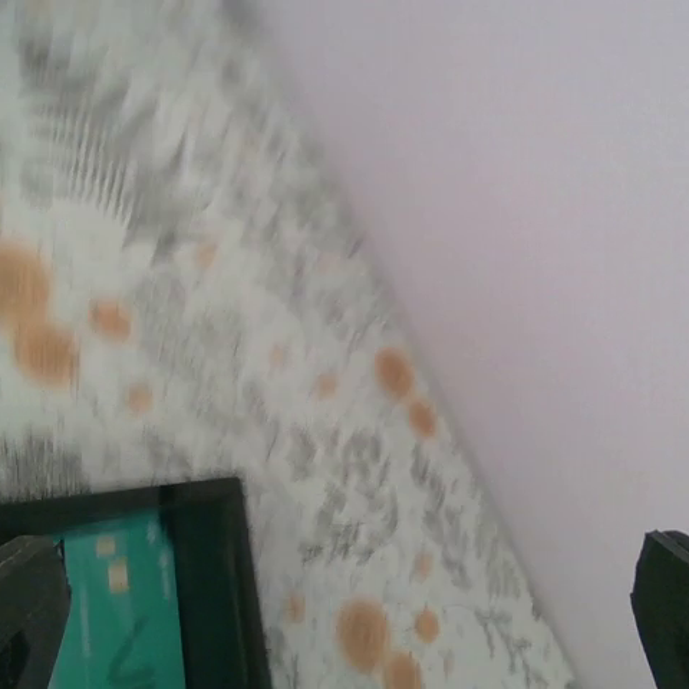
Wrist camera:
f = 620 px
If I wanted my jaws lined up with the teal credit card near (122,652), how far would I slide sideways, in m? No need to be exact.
Roughly 0.10 m left.
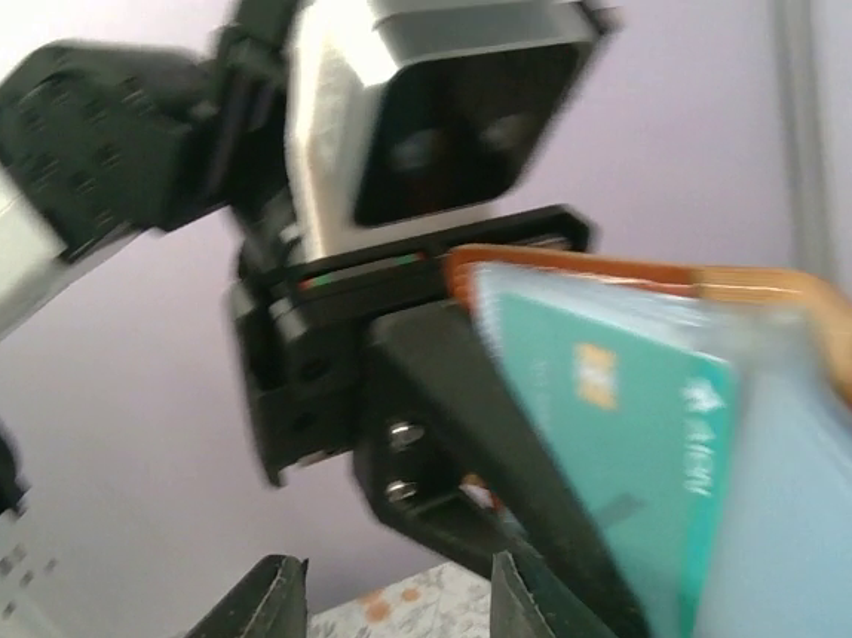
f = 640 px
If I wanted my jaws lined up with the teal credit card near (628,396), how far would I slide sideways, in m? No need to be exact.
Roughly 0.04 m right.
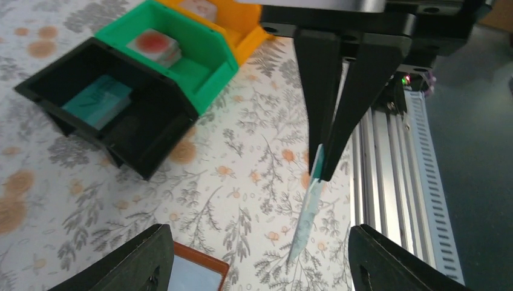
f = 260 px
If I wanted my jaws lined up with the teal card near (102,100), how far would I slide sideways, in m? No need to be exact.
Roughly 0.23 m left.
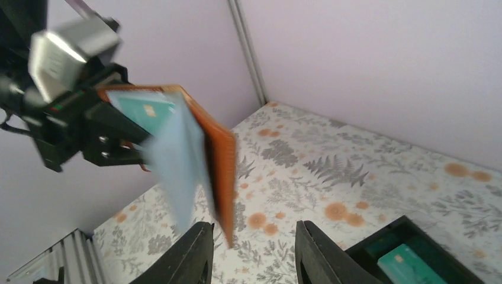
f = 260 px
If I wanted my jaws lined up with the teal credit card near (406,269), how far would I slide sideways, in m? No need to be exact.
Roughly 0.24 m right.
